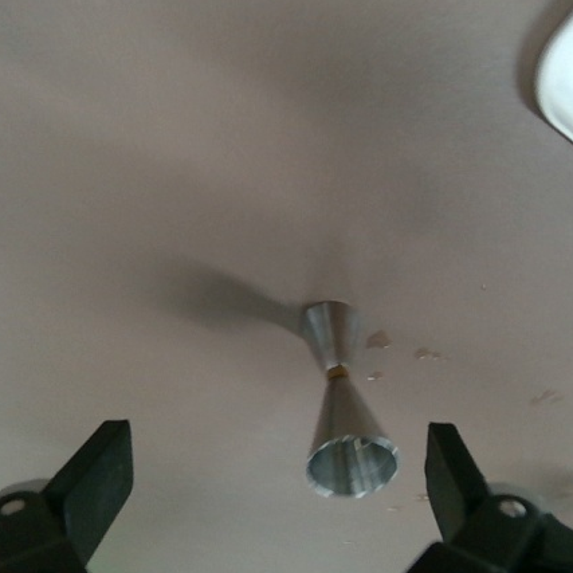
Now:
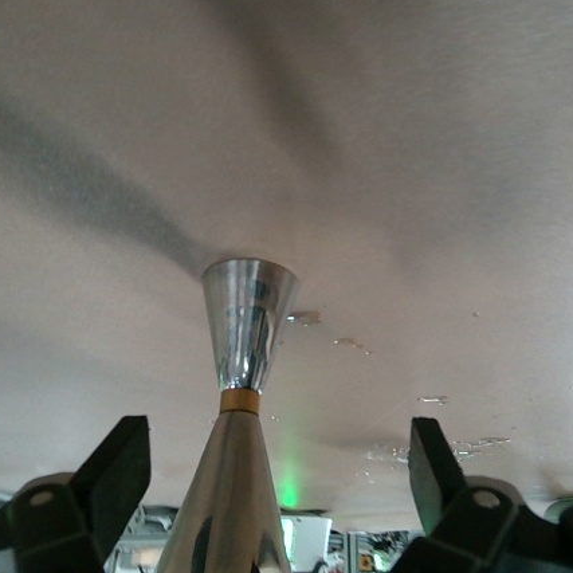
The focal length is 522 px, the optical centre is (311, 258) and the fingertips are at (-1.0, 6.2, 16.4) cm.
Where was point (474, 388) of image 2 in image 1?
[562, 367]
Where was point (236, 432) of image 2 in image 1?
[339, 388]
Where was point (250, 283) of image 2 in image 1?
[324, 316]
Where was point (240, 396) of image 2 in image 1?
[336, 370]
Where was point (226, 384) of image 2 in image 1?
[327, 370]
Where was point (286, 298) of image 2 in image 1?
[350, 319]
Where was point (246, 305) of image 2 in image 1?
[325, 326]
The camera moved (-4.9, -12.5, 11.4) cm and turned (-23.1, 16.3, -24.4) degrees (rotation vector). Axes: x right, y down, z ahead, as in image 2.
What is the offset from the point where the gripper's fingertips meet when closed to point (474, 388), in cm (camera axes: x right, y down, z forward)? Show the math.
Same point in image 1: (562, 367)
Lens distortion: small
With the camera's turn undone = (562, 367) rotated by (23.1, -16.3, 24.4) degrees = (378, 213)
Parallax in y = 213 - 388 = -175 px
Pixels from centre = 213 - 258 = -45 px
Depth = (focal length × move down - pixels from centre × move ahead) / parallax = (522 × (-12.5) - (-45) × 11.4) / (-175) = (-6525 - (-513)) / (-175) = -6012 / (-175) = 34.4 cm
Right of the camera = (x - centre x) × depth / focal length = (474 - 311) × 34.4 / 522 = 10.7 cm
Down from the camera = (y - centre y) × depth / focal length = (388 - 258) × 34.4 / 522 = 8.6 cm
From the fingertips = (right, down, depth) - fingertips = (10.7, 8.6, 34.4) - (-1.0, 6.2, 16.4) = (11.7, 2.4, 18.0) cm
Between the fingers? no
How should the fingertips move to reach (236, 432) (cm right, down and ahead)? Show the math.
Same point in image 1: (339, 388)
Lens distortion: small
With the camera's turn undone = (339, 388) rotated by (23.1, -16.3, 24.4) degrees = (179, 147)
Parallax in y = 147 - 432 = -285 px
Pixels from centre = 147 - 258 = -111 px
Depth = (focal length × move down - pixels from centre × move ahead) / parallax = (522 × (-12.5) - (-111) × 11.4) / (-285) = (-6525 - (-1265.4)) / (-285) = -5259.6 / (-285) = 18.5 cm
Right of the camera = (x - centre x) × depth / focal length = (236 - 311) × 18.5 / 522 = -2.7 cm
Down from the camera = (y - centre y) × depth / focal length = (432 - 258) × 18.5 / 522 = 6.2 cm
From the fingertips = (right, down, depth) - fingertips = (-2.7, 6.2, 18.5) - (-1.0, 6.2, 16.4) = (-1.7, 0.0, 2.1) cm
Between the fingers? no
